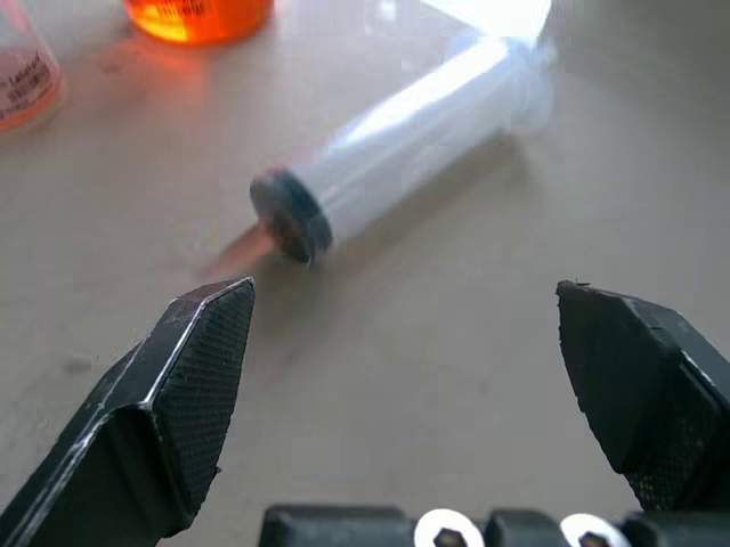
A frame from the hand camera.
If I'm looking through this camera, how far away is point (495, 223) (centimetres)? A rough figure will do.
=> I'd estimate 18 centimetres.
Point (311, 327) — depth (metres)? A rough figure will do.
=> I'd say 0.16 metres.
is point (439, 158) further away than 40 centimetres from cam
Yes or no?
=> no
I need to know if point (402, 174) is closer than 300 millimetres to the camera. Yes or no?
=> yes
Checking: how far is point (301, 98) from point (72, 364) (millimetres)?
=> Looks like 150 millimetres.
